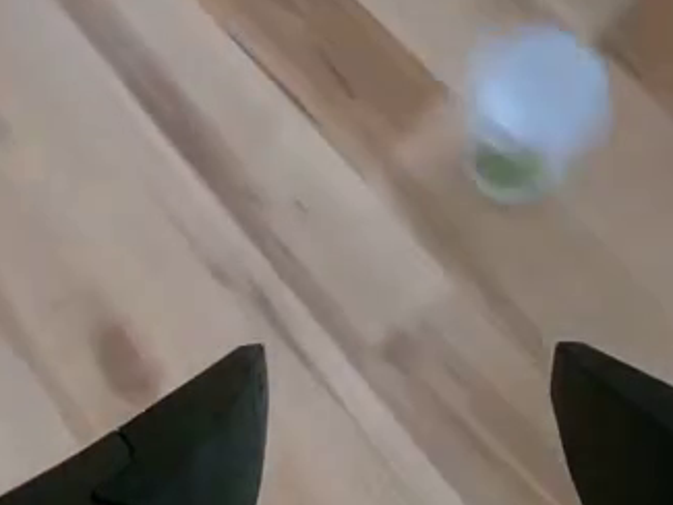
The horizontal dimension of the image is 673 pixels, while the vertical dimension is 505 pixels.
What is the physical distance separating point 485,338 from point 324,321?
0.054 meters

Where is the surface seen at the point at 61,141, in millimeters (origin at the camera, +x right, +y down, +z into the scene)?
(-108, -44, 268)

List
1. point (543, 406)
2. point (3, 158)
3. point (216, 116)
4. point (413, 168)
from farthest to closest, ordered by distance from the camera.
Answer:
point (3, 158) > point (216, 116) > point (413, 168) > point (543, 406)

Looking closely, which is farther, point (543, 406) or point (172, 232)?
point (172, 232)

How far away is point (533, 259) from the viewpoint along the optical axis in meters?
0.213

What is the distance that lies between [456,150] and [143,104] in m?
0.122

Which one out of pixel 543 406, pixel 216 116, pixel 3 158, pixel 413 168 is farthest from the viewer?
pixel 3 158

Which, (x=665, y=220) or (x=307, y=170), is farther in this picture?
(x=307, y=170)

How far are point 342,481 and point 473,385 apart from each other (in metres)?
0.052

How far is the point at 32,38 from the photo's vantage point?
0.281m

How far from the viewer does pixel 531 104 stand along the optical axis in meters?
0.222

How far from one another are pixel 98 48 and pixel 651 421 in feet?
0.841

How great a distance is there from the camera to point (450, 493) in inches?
8.13

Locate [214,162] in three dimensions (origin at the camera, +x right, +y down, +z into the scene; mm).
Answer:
(-45, -33, 248)

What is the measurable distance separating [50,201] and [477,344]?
171 millimetres

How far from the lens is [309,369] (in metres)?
0.225

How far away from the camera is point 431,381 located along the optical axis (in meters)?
0.214

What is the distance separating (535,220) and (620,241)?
2.7 cm

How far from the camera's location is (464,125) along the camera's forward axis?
8.91 inches

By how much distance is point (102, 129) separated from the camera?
0.865 ft

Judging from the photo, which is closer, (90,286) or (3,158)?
(90,286)

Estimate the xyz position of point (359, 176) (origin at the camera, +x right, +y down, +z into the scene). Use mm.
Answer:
(8, -26, 233)

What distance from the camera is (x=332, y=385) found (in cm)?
22.2
